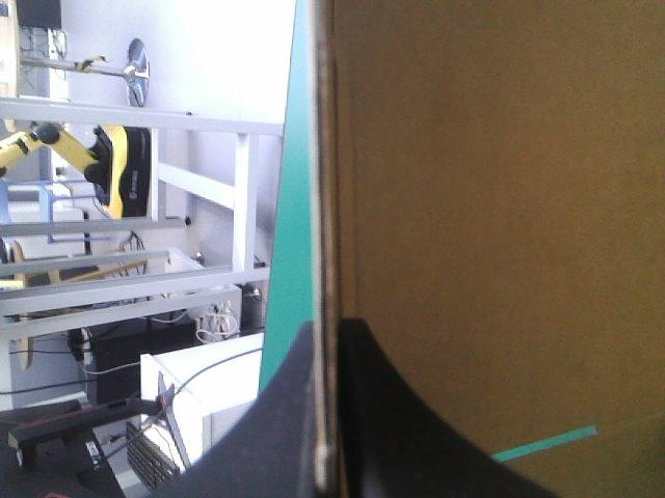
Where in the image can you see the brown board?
(499,208)

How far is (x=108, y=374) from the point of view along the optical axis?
1753 mm

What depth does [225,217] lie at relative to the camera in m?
1.80

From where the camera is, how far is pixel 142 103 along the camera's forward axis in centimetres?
230.8

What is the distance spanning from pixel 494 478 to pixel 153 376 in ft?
3.87

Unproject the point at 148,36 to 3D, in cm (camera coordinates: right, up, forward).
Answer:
(-77.9, 81.0, 224.0)

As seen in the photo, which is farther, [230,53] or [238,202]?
[230,53]

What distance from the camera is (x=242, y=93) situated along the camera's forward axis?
1.62 metres

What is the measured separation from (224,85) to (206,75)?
0.15m

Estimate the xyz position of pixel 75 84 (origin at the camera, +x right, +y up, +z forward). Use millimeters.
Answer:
(-1482, 817, 3041)

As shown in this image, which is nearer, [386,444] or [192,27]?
[386,444]

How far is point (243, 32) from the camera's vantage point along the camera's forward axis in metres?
1.60

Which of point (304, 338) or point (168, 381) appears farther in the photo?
point (168, 381)

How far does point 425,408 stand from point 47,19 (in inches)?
145.74

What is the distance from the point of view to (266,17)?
1.49 metres

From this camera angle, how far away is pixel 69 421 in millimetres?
945

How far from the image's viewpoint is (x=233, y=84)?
1664 mm

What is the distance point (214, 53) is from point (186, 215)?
64.5 cm

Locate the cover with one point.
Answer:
(296,208)
